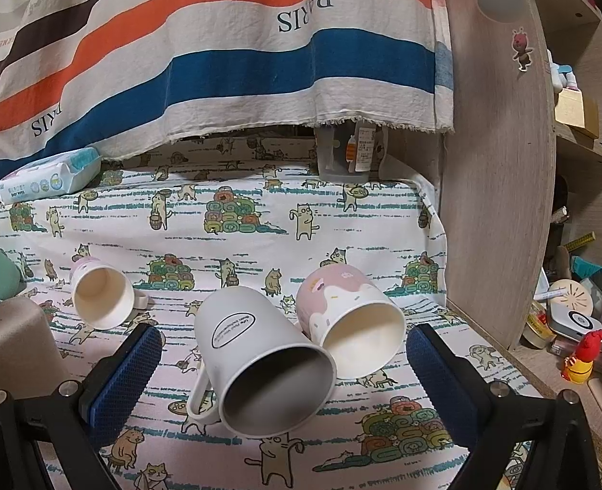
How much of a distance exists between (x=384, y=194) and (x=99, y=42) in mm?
521

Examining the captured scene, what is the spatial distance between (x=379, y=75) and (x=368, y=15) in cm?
8.2

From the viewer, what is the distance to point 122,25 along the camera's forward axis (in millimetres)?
298

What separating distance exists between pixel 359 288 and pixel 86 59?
0.54 meters

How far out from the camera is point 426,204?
0.39 metres

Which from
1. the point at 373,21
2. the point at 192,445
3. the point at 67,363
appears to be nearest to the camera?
the point at 192,445

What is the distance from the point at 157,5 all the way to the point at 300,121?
0.954 feet

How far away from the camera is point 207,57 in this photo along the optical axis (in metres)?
0.30

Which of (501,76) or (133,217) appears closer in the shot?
(501,76)

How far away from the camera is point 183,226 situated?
1.222 ft

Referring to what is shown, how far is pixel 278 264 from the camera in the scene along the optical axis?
0.41m

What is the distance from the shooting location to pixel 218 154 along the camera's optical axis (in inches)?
19.95

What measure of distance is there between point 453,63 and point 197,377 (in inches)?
18.84

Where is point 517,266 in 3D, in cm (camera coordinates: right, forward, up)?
(23.7, 25.8, -2.5)

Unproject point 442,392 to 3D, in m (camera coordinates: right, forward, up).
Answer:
(0.046, 0.079, -0.047)

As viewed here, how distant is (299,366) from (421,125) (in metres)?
0.31

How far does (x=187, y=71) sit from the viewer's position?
0.30 metres

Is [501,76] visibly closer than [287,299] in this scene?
Yes

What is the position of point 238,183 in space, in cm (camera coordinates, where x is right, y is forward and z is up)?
(-8.2, 38.0, 8.1)

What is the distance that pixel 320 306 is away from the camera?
243 mm

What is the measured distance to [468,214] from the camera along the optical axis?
0.34 metres

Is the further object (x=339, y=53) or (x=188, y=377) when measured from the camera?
(x=339, y=53)

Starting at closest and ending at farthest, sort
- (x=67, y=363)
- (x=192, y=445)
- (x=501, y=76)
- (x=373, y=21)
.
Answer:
(x=192, y=445)
(x=67, y=363)
(x=501, y=76)
(x=373, y=21)
